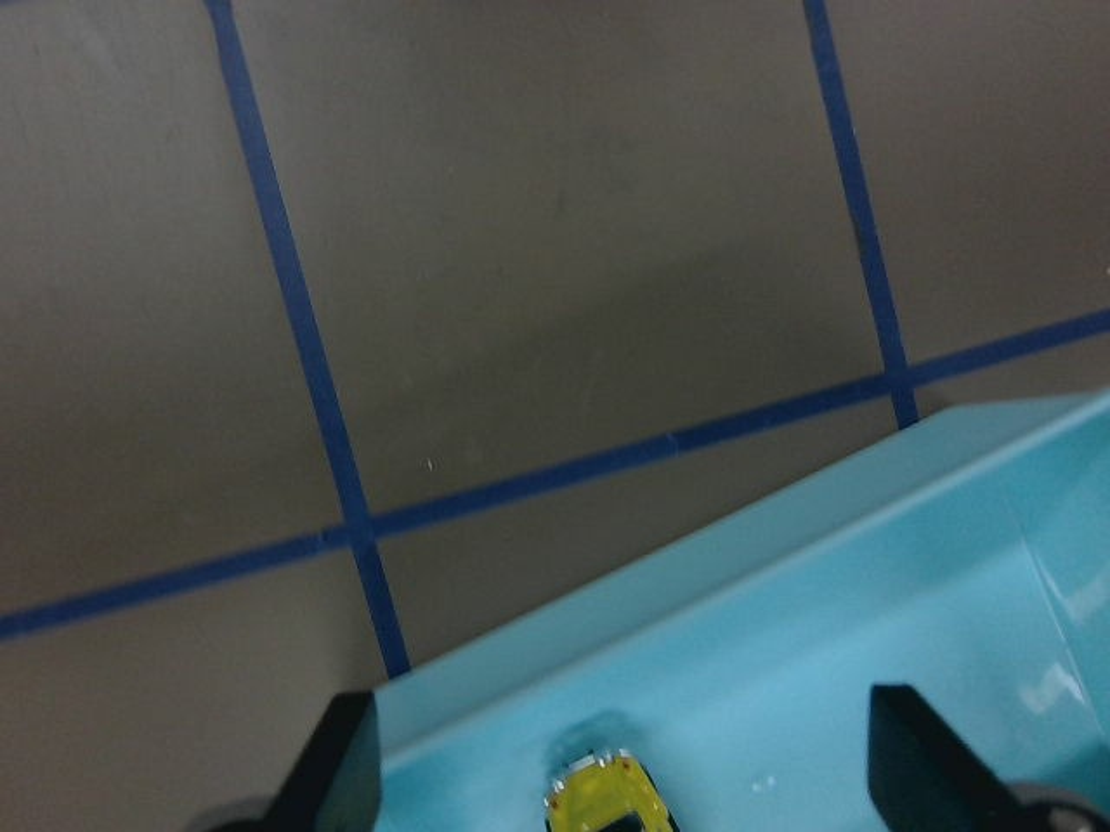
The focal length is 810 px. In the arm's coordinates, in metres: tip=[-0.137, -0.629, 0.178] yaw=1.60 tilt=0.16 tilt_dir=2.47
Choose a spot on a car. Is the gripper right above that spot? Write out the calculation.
Car: pixel (607, 793)
Spot straight below the gripper: (545, 556)
Error right in the image ≈ 0.022 m
Error up in the image ≈ -0.097 m
Image right, in the arm's axes = (cos(yaw), sin(yaw)) = (cos(1.60), sin(1.60)) = (-0.029, 1.000)
Image up, in the arm's axes = (-sin(yaw), cos(yaw)) = (-1.000, -0.029)
Move = error right × image right + error up × image up = 0.022 × (-0.029, 1.000) + (-0.097) × (-1.000, -0.029) = (0.096, 0.025) m
Target = tip + move = (-0.137, -0.629) + (0.096, 0.025) = (-0.041, -0.604) m
Length of the move = √(0.096² + 0.025²) = 0.099 m
Lined up (within 0.02 m)? 0.099 ≥ 0.02, so no
